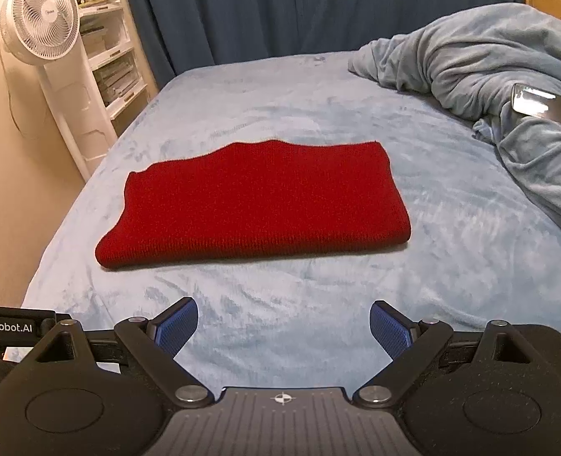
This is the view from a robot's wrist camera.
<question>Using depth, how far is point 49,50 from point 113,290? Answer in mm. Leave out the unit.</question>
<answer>779</answer>
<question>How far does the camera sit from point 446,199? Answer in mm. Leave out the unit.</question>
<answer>473</answer>
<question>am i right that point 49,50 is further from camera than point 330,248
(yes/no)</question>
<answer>yes</answer>
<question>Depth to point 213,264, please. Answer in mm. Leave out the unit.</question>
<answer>432</answer>
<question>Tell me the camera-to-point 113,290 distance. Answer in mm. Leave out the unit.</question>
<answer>411</answer>
